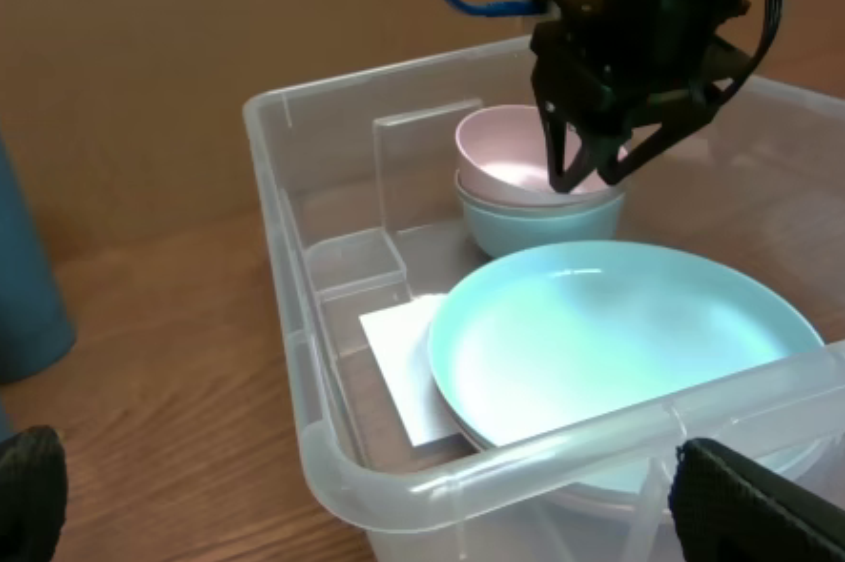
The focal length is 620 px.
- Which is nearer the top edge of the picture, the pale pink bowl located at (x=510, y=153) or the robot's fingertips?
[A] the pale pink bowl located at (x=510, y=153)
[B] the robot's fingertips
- A
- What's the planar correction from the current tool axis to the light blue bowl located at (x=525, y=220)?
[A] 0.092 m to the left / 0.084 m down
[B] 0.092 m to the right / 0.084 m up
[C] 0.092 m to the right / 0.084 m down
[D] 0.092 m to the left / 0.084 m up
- C
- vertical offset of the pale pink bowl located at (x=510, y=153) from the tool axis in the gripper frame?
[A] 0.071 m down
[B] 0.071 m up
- A
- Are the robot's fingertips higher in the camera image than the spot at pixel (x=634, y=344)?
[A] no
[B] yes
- A
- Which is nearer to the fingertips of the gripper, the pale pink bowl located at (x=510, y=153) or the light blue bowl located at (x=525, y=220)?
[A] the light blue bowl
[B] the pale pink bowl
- A
